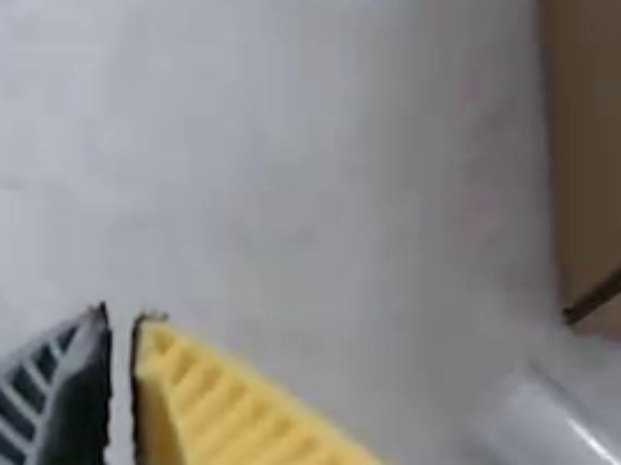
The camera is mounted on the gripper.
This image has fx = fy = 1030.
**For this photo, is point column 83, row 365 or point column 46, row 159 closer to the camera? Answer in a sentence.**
It looks like point column 83, row 365 is nearer.

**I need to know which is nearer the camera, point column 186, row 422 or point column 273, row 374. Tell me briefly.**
Point column 186, row 422, by the look of it.

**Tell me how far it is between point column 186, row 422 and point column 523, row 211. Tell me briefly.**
0.126 m

